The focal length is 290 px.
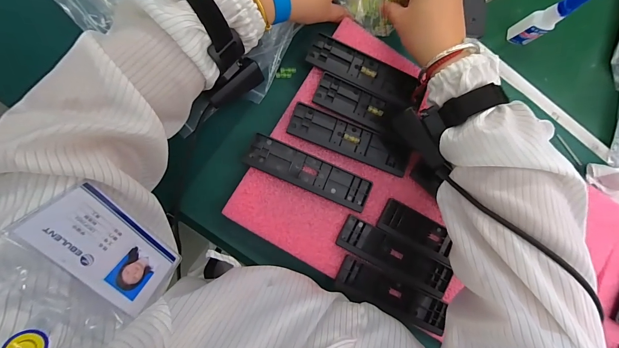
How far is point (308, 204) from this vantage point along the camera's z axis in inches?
14.35

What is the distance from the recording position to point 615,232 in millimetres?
419

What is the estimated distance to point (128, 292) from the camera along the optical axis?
0.21m

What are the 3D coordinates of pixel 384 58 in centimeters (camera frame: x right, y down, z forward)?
(9.7, -14.9, 37.6)

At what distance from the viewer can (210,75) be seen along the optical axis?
28.4 centimetres

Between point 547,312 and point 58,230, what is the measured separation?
359mm

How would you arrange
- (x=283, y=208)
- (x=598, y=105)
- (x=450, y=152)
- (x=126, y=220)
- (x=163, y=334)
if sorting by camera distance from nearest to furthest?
(x=163, y=334) < (x=126, y=220) < (x=450, y=152) < (x=283, y=208) < (x=598, y=105)

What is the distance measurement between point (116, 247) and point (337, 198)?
23.6 centimetres

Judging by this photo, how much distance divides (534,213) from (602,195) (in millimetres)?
280

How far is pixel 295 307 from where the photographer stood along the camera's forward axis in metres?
0.27

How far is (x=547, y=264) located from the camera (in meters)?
0.24

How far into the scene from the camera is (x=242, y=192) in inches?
13.87

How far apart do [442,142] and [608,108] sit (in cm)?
38.7

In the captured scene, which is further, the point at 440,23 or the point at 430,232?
the point at 430,232

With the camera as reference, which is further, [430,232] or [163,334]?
[430,232]

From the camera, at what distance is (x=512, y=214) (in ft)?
0.84

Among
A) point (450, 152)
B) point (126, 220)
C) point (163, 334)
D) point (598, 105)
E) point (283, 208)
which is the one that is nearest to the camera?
point (163, 334)

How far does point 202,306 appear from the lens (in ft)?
0.74

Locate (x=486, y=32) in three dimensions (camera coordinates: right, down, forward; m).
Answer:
(0.263, -0.210, 0.431)

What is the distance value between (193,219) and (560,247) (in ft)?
1.23

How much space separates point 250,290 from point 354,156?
200mm

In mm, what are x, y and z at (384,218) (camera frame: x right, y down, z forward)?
(98, 57, 376)

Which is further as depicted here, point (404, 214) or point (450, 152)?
point (404, 214)
